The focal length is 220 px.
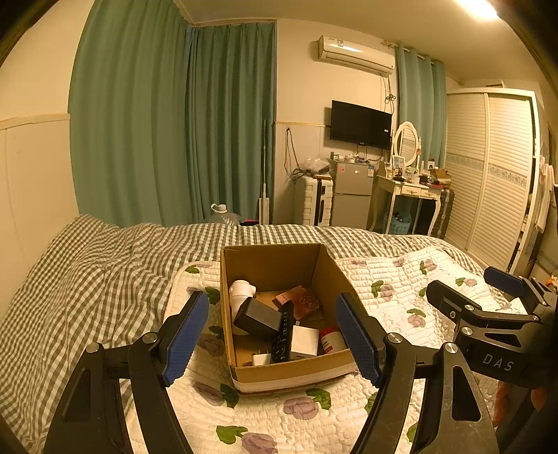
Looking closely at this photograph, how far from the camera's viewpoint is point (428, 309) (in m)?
0.378

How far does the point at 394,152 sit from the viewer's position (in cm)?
193.1

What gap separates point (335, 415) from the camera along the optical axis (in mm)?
201

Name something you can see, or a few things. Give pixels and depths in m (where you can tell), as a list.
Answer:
- pink packet [298, 300]
- red-capped jar [331, 341]: 0.295 m
- black case [258, 318]: 0.294 m
- cardboard box [279, 370]: 0.201 m
- white bottle [241, 293]
- white cube [305, 342]: 0.297 m

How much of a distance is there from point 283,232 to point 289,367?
44.0 cm

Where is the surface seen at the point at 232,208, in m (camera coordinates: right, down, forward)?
(-0.414, -0.338, 2.329)

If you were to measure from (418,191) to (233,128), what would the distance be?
78.43 inches

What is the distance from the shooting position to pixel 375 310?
39.7 centimetres

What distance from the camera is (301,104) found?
1.853 meters

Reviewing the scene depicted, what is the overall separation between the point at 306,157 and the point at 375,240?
1693 millimetres

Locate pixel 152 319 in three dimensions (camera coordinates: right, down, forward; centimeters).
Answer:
(-18.9, 12.9, 29.1)

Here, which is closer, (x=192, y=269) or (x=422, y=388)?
(x=422, y=388)

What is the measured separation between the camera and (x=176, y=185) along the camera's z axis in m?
1.794

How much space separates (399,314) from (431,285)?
0.326 m

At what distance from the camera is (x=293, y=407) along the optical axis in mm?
220

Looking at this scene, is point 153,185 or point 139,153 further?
point 153,185

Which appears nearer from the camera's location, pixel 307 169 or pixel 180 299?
pixel 180 299

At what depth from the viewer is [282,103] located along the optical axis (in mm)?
1855
